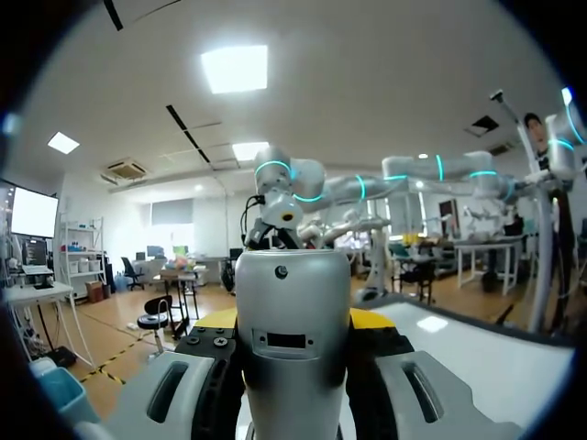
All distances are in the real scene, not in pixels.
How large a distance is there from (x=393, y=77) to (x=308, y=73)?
917mm

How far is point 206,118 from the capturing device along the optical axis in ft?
6.60

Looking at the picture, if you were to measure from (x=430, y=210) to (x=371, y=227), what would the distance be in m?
3.62

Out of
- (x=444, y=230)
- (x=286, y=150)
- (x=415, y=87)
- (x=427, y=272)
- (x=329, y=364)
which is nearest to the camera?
(x=329, y=364)

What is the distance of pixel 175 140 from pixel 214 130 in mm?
665

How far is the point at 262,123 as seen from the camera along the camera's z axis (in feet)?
7.77

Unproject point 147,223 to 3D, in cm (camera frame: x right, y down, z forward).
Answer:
(-413.5, -9.8, 416.0)

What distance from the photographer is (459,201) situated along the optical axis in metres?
3.88

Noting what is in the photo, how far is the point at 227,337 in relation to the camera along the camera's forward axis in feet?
0.23

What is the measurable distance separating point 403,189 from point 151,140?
3.15m

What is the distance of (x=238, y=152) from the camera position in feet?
10.04

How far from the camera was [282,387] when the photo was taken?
65 mm

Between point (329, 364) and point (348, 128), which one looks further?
point (348, 128)

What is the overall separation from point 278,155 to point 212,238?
14.499 feet

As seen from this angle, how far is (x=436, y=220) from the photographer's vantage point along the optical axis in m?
4.30

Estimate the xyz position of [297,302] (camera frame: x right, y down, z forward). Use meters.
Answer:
(0.000, 0.029, 0.070)

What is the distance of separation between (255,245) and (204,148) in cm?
307.3

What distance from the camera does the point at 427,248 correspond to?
230.1cm

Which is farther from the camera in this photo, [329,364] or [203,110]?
[203,110]

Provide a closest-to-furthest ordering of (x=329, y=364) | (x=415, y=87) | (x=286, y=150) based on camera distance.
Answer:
(x=329, y=364)
(x=415, y=87)
(x=286, y=150)

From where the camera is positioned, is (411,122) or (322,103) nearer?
(322,103)

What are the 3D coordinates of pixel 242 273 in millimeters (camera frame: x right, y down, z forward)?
(-23, 20, 78)

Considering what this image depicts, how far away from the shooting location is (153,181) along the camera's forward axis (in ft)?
11.11
